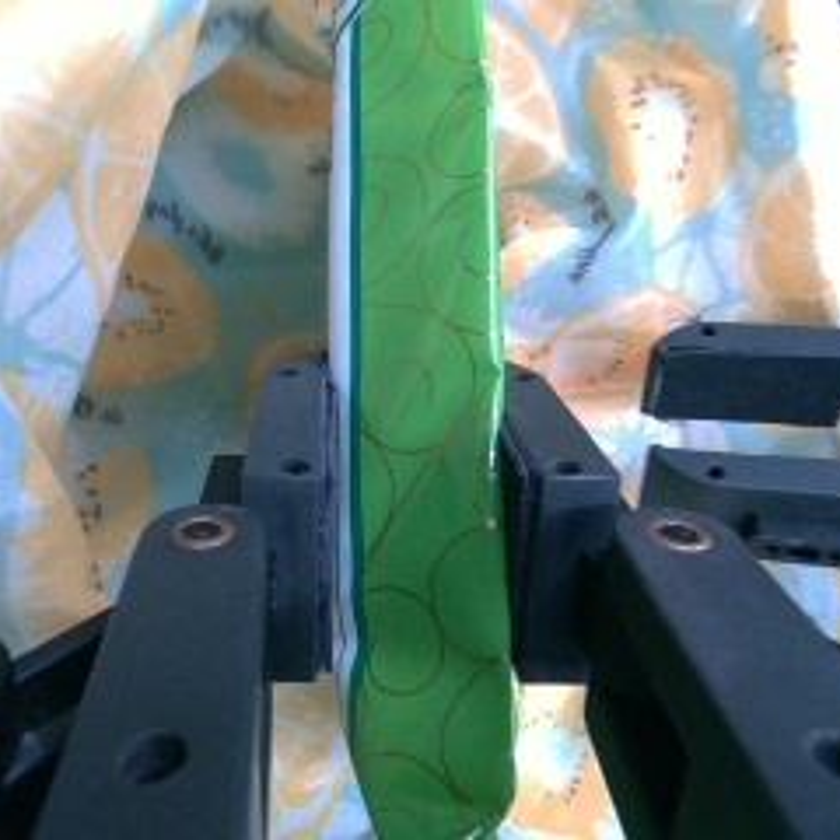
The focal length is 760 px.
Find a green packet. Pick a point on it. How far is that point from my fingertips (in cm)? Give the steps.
Where the fingertips would meet: pixel (411, 470), depth ≈ 11.4 cm
Green packet: pixel (414, 299), depth ≈ 9.4 cm
Forward = object depth - fingertip depth = 9.4 - 11.4 = -2.0 cm
Right of the fingertips ≈ -0.1 cm
Down from the fingertips ≈ -2.2 cm
Straight-line distance = √(forward² + right² + down²) = √((-2.0)² + (-0.1)² + (-2.2)²) = 3.0 cm
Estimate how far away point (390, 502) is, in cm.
9.0
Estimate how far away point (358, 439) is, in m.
0.09
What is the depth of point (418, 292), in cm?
9.5
